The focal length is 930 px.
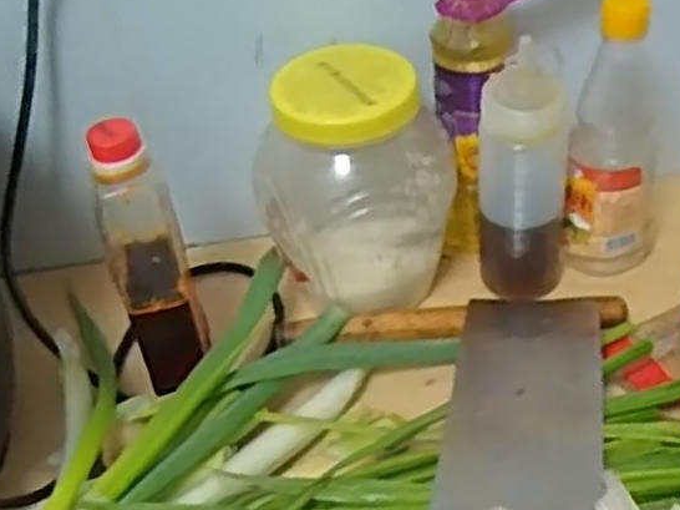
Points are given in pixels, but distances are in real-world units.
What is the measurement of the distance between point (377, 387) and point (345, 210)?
12.5 cm

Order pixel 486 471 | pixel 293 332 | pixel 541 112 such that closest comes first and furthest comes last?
pixel 486 471 < pixel 541 112 < pixel 293 332

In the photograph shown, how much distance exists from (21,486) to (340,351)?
215 millimetres

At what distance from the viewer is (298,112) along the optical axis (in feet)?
1.792

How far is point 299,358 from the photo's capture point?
592 mm

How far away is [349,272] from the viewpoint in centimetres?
61.3

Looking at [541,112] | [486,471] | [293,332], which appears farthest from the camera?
[293,332]

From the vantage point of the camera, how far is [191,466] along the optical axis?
544mm

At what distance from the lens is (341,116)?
0.540m

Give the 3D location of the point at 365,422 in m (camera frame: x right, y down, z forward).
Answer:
(0.016, 0.102, 0.568)

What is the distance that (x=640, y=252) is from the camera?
0.673 meters

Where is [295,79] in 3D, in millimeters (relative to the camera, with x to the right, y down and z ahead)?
(-27, -109, 579)

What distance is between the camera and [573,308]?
0.611 metres

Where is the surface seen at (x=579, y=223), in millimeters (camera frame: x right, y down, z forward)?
(165, -21, 636)

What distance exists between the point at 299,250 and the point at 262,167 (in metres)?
0.059

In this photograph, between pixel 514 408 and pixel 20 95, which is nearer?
pixel 514 408

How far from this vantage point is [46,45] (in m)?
0.599

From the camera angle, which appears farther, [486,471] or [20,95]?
[20,95]

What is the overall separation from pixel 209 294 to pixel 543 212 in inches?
9.68

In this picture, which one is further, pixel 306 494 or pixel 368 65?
pixel 368 65

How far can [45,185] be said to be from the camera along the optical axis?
66.8 centimetres

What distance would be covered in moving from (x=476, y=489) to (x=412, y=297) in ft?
0.565

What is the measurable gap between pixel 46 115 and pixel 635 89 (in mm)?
397
